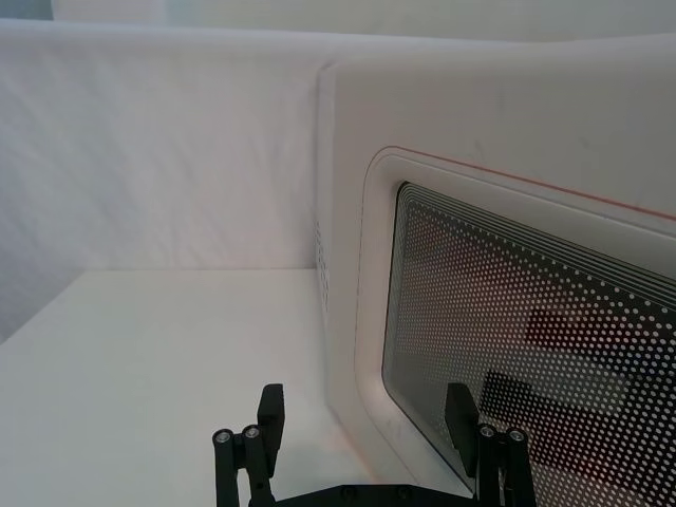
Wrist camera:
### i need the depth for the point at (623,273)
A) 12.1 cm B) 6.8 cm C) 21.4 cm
A

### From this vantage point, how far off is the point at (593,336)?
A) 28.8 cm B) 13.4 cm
B

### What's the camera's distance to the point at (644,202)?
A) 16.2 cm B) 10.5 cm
B

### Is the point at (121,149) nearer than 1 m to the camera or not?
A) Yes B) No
A

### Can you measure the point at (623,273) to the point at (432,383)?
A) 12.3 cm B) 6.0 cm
A

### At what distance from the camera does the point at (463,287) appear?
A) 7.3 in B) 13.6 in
A

